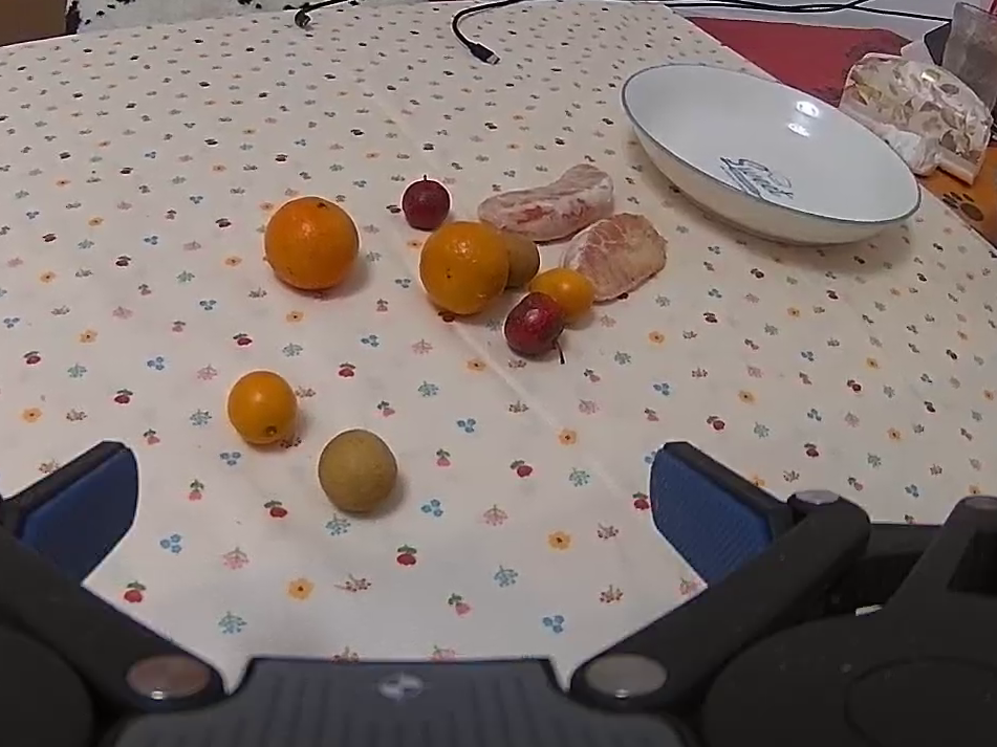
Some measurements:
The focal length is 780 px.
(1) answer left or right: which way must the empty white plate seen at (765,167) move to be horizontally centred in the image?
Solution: left
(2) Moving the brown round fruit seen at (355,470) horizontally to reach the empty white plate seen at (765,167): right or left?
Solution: right
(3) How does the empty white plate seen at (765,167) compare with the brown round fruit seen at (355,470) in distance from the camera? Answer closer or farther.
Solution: farther
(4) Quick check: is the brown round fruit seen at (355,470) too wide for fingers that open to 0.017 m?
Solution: yes
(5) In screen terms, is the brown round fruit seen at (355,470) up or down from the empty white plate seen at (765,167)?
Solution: down
